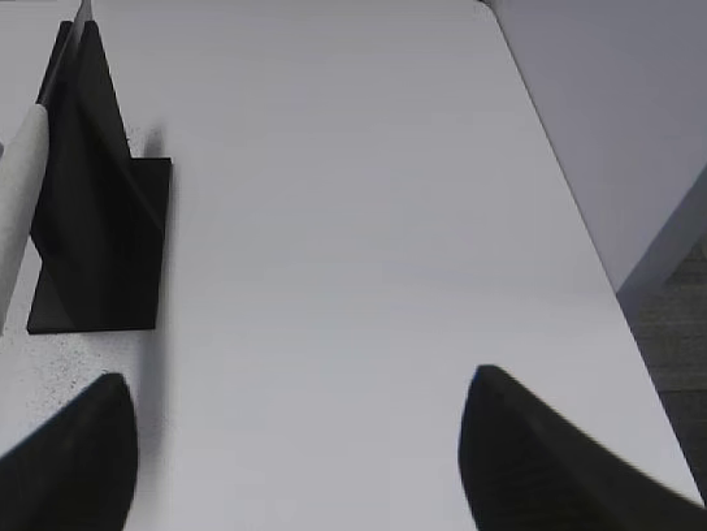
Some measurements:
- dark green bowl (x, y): No dark green bowl visible.
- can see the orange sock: False.
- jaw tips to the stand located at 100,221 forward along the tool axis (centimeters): 27
